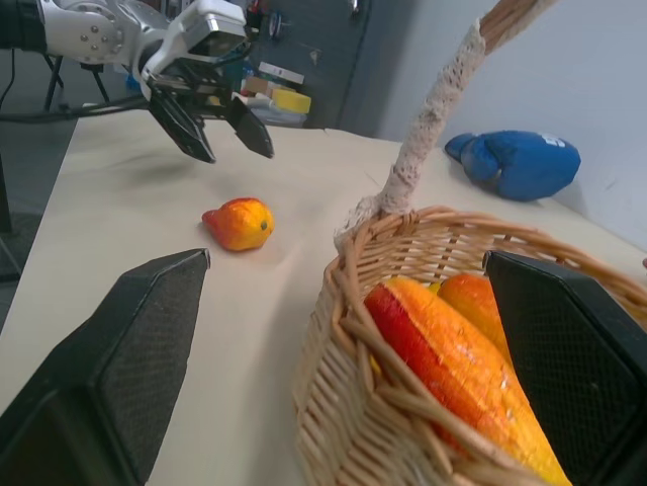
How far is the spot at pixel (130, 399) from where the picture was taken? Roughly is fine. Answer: 6 cm
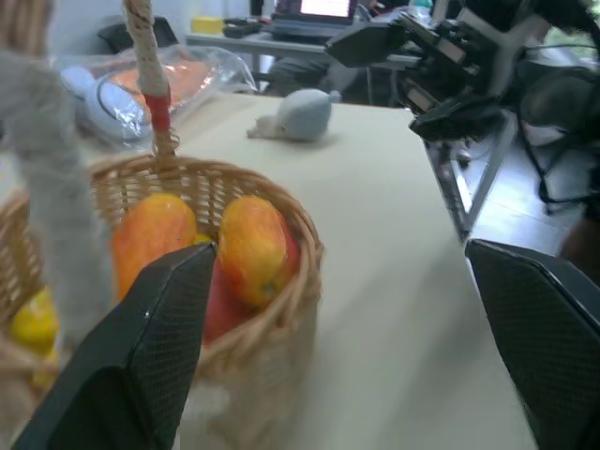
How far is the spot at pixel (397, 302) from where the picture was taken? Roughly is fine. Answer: 31 cm
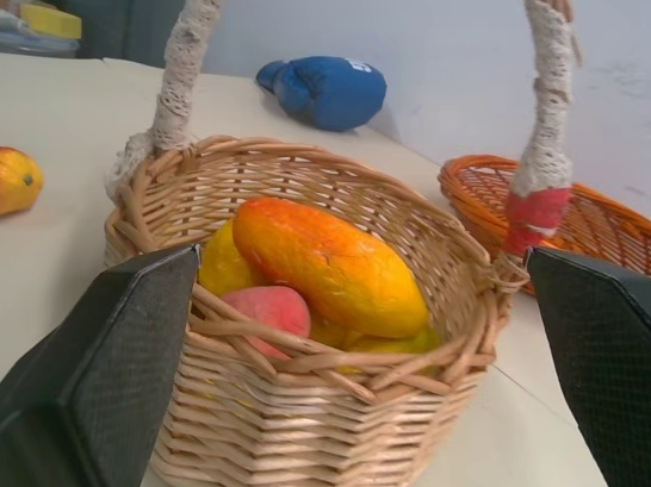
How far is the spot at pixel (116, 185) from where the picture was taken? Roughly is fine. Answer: 23 cm
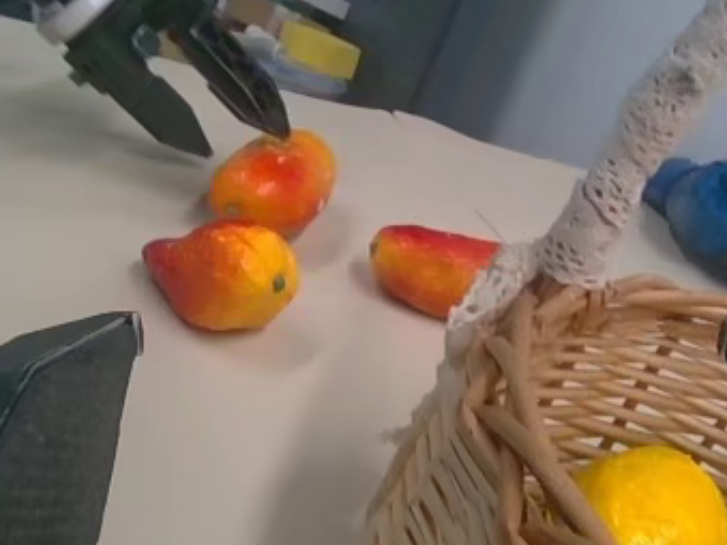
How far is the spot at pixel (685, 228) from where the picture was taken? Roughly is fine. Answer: 71 cm
